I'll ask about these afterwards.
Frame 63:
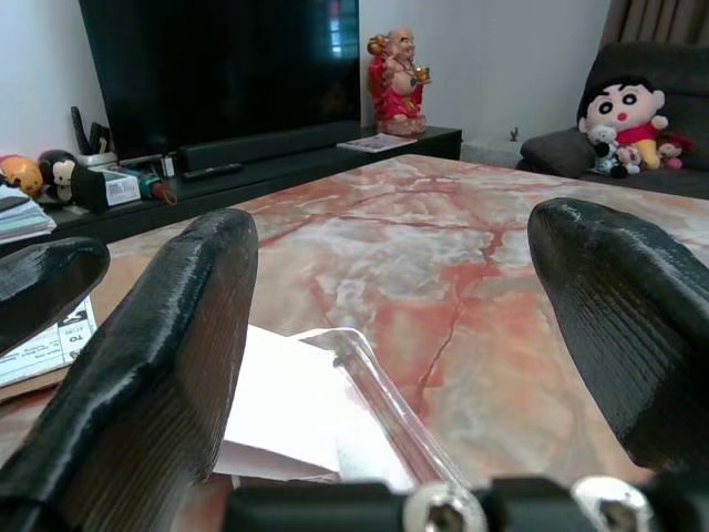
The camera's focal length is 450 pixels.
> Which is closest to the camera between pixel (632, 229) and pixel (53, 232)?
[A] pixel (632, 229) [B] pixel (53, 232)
[A] pixel (632, 229)
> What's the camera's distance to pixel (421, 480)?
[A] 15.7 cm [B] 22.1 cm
[B] 22.1 cm
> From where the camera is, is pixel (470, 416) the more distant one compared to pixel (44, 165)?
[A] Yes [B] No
[B] No
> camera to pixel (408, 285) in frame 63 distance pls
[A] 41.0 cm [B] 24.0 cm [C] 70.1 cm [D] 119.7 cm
[A] 41.0 cm
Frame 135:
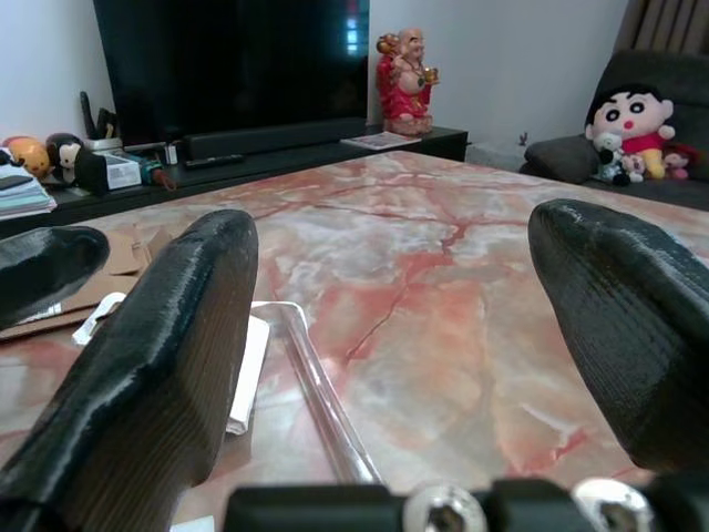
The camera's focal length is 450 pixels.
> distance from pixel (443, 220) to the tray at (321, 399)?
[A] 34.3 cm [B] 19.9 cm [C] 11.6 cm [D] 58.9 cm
[A] 34.3 cm
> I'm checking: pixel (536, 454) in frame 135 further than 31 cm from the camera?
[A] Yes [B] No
[B] No
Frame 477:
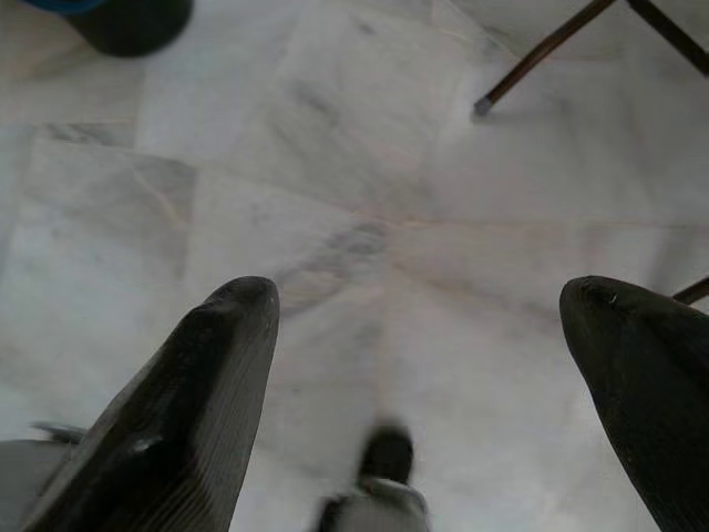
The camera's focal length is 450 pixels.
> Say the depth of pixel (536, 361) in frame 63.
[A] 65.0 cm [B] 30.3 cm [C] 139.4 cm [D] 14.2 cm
[B] 30.3 cm
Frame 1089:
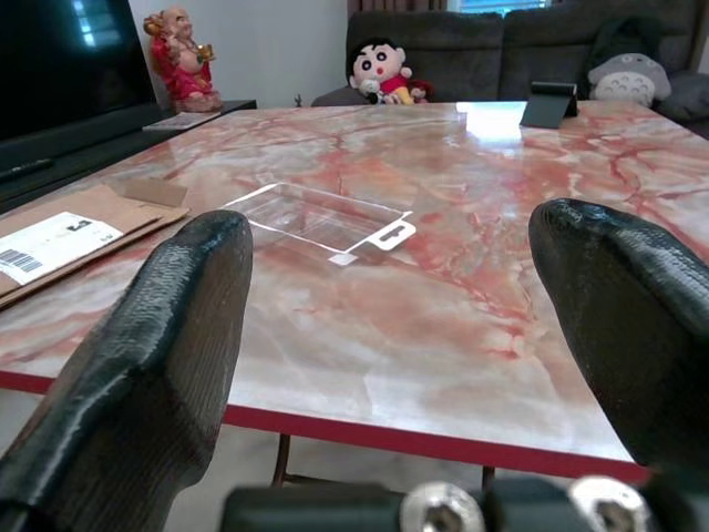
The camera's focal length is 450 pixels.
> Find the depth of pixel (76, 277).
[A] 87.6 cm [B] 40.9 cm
[B] 40.9 cm
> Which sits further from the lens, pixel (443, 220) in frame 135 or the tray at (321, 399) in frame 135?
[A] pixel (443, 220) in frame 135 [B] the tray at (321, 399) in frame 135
[A] pixel (443, 220) in frame 135
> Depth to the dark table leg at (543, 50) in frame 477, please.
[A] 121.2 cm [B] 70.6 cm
[B] 70.6 cm
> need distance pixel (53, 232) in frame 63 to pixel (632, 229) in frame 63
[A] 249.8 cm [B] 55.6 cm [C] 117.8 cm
[C] 117.8 cm
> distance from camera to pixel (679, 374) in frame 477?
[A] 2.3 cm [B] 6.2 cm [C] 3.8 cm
[B] 6.2 cm
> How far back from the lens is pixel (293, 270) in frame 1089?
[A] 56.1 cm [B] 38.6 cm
[B] 38.6 cm
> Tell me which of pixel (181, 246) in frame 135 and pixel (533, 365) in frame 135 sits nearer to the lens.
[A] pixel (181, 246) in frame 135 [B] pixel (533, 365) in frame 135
[A] pixel (181, 246) in frame 135
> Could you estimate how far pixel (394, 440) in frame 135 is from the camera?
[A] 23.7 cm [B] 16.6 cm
[A] 23.7 cm
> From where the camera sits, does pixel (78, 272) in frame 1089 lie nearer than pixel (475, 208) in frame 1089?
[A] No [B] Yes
[B] Yes
